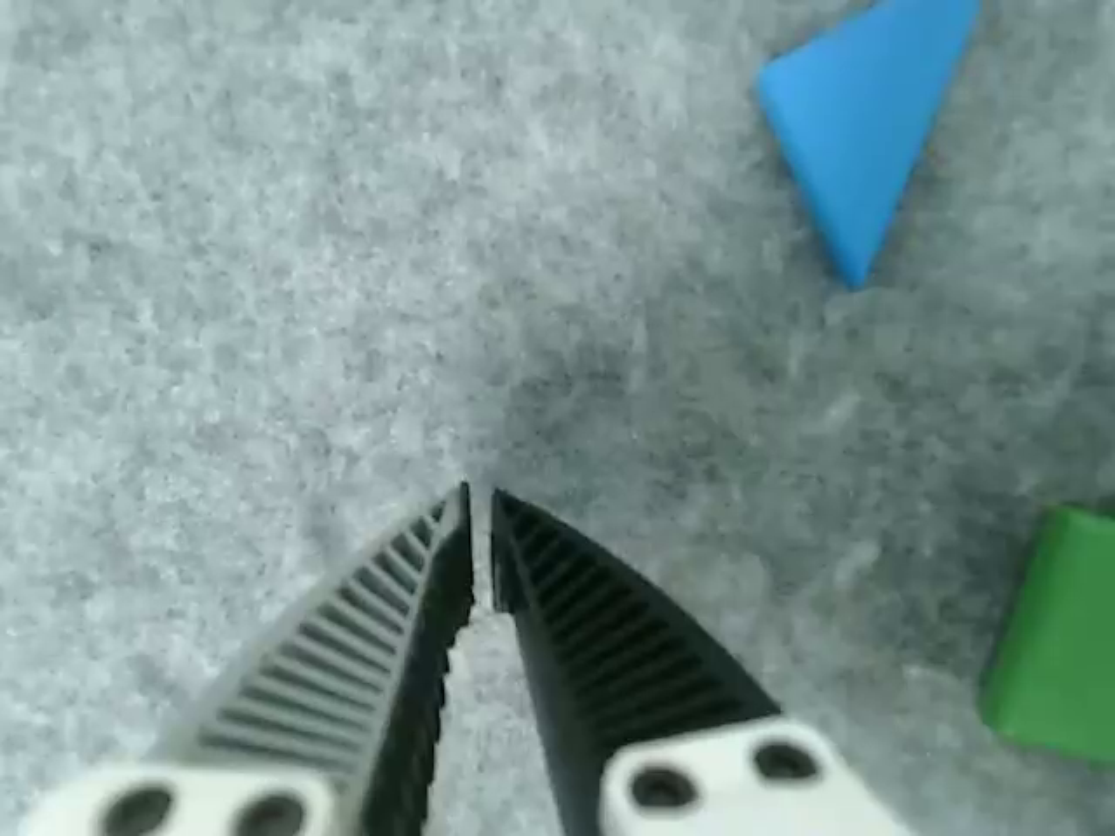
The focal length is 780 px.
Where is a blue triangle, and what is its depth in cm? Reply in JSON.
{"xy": [866, 105], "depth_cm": 10.8}
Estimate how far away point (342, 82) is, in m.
0.125
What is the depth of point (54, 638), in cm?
14.8
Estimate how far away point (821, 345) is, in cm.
12.1
